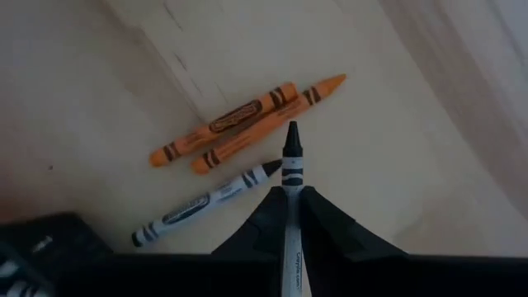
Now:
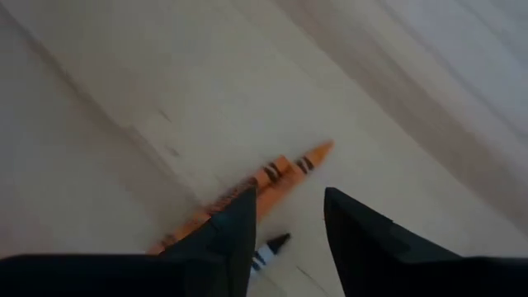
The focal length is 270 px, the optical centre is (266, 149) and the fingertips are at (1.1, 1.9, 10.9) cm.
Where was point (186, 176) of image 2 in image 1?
[191, 89]
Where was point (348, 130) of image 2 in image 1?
[364, 66]
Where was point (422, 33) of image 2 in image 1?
out of view
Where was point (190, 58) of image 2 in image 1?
out of view
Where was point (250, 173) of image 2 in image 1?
[255, 95]
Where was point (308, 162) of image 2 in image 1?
[316, 93]
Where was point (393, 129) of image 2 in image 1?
[411, 73]
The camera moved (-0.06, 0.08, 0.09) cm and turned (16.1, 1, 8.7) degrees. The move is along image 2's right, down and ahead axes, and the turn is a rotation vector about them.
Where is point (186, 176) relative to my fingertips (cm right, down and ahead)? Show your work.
Same point in image 1: (191, 89)
Lens distortion: small
Corrected for the turn = (191, 89) rotated by (-16.1, -1, -8.7) degrees = (185, 178)
Disparity in y = 178 - 176 = 2 px, too small to triangulate
Estimated depth ~ 14.4 cm
Right of the camera = (x - centre x) * depth / focal length = (186 - 266) * 14.4 / 270 = -4.3 cm
Down from the camera = (y - centre y) * depth / focal length = (176 - 149) * 14.4 / 270 = 1.4 cm
Offset = (right, down, depth) - fingertips = (-4.3, 1.4, 14.4) - (1.1, 1.9, 10.9) = (-5.4, -0.5, 3.5) cm
If I closed now, would that point be between the fingertips? no
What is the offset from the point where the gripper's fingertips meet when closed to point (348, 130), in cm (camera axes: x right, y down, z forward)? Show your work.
Same point in image 1: (364, 66)
Lens distortion: small
Corrected for the turn = (364, 66) rotated by (-16.1, -1, -8.7) degrees = (347, 132)
Disparity in y = 132 - 130 = 2 px, too small to triangulate
Estimated depth ~ 15.4 cm
Right of the camera = (x - centre x) * depth / focal length = (348 - 266) * 15.4 / 270 = 4.7 cm
Down from the camera = (y - centre y) * depth / focal length = (130 - 149) * 15.4 / 270 = -1.1 cm
Offset = (right, down, depth) - fingertips = (4.7, -1.1, 15.4) - (1.1, 1.9, 10.9) = (3.6, -3.0, 4.5) cm
If I closed now, would that point be between the fingertips? no
